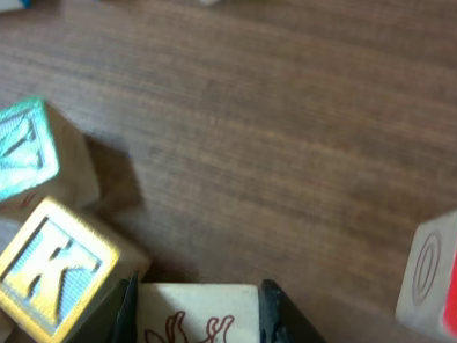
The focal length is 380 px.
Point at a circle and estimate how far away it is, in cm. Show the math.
Pixel: (427, 262)
Opposite edges: (417, 304), (435, 232)
Apparent size = √((435 - 417)² + (304 - 232)²) = 74 px
Actual size ≈ 1.9 cm
Depth = focal length × actual size / apparent size = 380 × 1.9 / 74 = 9.8 cm
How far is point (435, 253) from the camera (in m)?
0.095
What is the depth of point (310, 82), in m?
0.137
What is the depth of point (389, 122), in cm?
12.7
